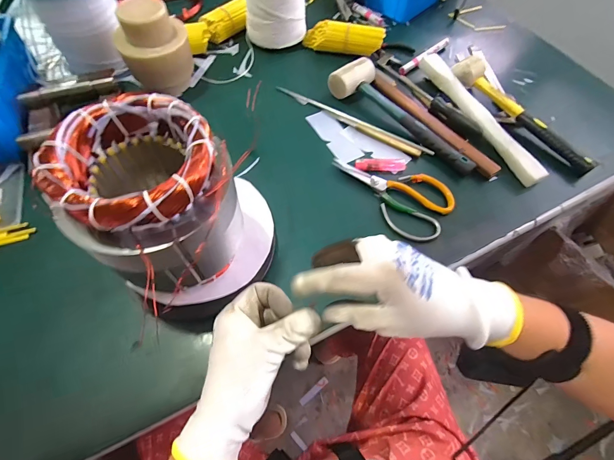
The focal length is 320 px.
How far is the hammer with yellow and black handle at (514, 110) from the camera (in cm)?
54.5
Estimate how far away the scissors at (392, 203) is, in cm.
47.8
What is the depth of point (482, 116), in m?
0.532
